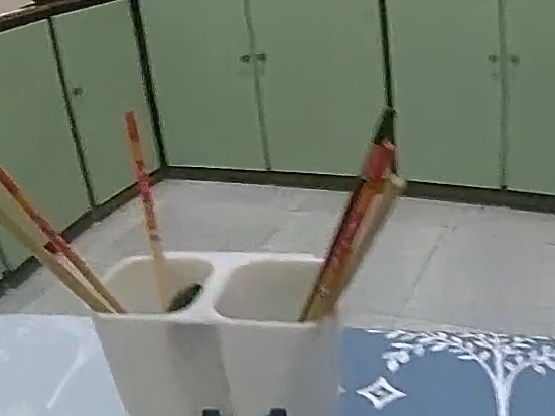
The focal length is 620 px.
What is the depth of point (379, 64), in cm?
179.9
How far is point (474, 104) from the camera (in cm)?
171.0
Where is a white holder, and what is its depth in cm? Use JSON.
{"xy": [237, 350], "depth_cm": 33.9}
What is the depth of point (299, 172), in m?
2.151
